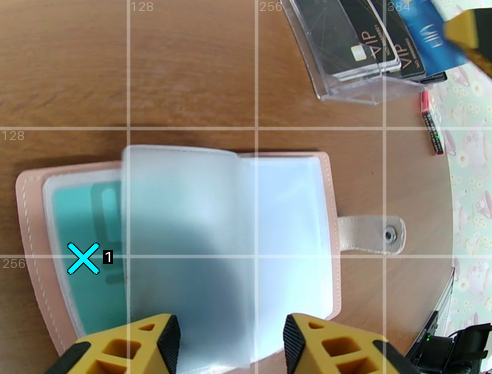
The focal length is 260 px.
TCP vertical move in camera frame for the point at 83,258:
up
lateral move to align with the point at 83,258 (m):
left 0.06
